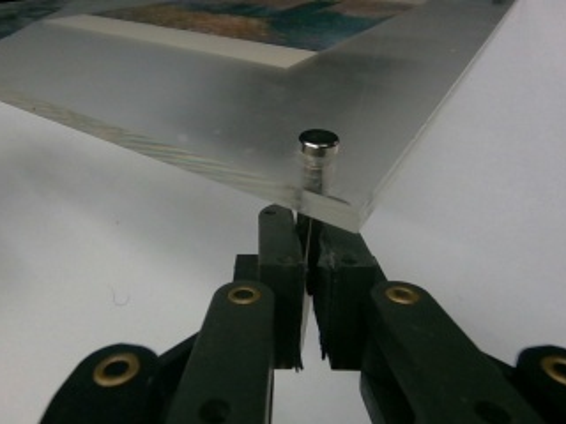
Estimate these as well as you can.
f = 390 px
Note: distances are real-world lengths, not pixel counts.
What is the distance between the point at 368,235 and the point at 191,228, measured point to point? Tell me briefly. About 0.094 m apart.
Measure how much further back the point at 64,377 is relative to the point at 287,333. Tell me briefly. Looks like 0.091 m.
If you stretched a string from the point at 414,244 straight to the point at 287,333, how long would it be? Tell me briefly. About 0.120 m.
